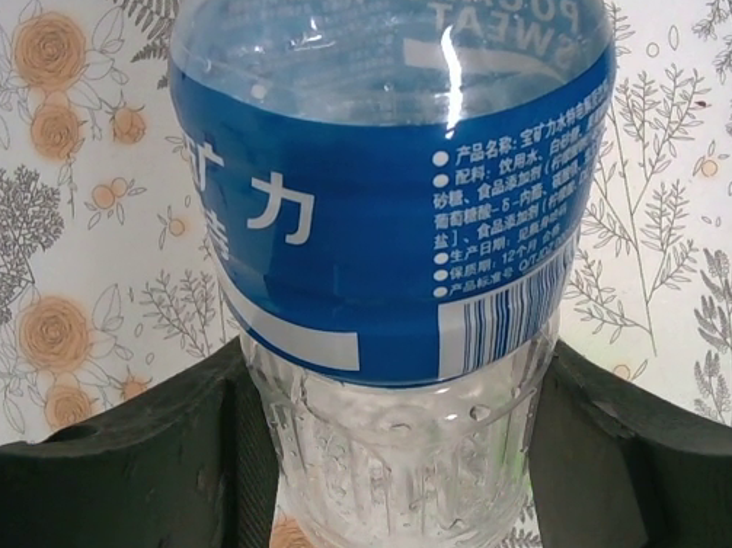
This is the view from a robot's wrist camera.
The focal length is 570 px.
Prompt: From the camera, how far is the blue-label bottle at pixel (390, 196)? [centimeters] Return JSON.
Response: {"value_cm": 6.3}

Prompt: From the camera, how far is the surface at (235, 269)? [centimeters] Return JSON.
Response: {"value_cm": 8.2}

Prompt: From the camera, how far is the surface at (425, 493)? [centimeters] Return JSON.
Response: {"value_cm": 10.7}

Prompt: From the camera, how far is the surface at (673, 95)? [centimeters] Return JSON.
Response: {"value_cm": 26.0}

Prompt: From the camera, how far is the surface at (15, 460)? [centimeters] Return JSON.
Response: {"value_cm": 4.9}

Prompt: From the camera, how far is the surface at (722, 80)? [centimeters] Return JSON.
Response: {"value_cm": 25.7}

